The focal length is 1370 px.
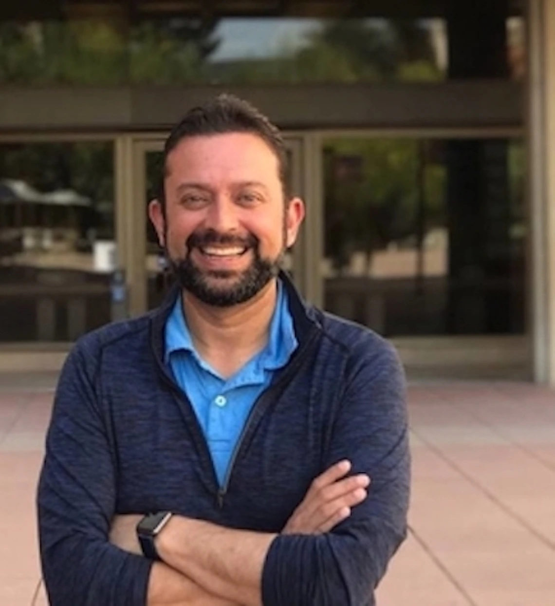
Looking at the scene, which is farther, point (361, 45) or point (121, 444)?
point (361, 45)

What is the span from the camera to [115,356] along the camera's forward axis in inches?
95.6

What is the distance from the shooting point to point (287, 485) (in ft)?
7.55

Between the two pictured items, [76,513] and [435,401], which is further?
[435,401]

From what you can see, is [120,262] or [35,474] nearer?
[35,474]

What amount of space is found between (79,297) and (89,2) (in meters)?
3.48

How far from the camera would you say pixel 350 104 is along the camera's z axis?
52.4 feet

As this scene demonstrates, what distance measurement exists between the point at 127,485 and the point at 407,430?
500 millimetres

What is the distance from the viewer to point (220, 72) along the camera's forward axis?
16094mm

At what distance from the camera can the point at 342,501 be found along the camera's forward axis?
7.37 feet

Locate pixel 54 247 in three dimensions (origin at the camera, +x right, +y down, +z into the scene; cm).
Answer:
(-260, -65, 1598)

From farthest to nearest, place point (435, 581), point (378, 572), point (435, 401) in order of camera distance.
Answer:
point (435, 401), point (435, 581), point (378, 572)

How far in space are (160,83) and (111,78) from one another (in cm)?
58

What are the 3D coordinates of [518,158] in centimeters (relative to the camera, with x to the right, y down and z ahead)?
(285, -171, 1616)

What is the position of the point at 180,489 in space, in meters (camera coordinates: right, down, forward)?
(-0.16, 0.32, 2.31)

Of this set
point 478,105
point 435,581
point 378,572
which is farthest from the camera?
point 478,105

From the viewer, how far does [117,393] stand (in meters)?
2.38

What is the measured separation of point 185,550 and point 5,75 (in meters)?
14.4

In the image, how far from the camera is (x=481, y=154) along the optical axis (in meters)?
16.2

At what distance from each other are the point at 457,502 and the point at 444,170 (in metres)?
8.50

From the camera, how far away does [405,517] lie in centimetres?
237

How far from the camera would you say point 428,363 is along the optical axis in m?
16.3

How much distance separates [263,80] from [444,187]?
2.50 metres
